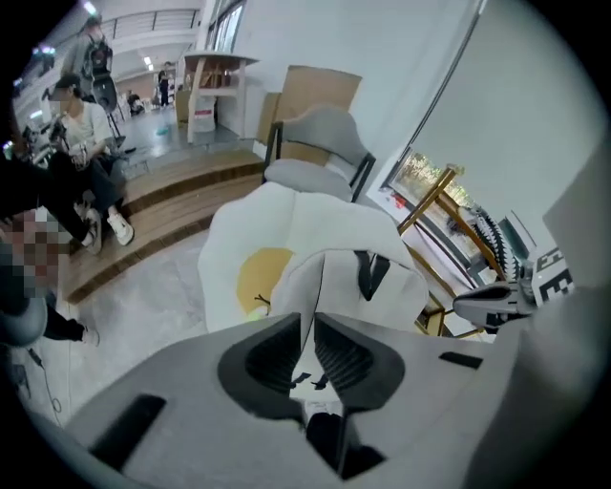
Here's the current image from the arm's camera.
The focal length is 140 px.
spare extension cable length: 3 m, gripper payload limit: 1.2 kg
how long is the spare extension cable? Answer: The spare extension cable is 3 m long.
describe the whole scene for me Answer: A fisheye wrist view looks past a gripper with black ribbed fingers at a white, soft-looking item with a yellow patch. Behind it are a grey chair, some cardboard and a wooden-framed object by the wall. On the left, people sit and stand around curved wooden steps in a bright indoor space.
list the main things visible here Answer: Chair, cardboard, steps, table, people, white cushion-like item, gripper
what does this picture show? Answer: A gripper's view of a white item with a yellow patch in front of a grey chair, with wooden steps and people off to the left.
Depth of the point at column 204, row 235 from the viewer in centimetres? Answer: 78.9
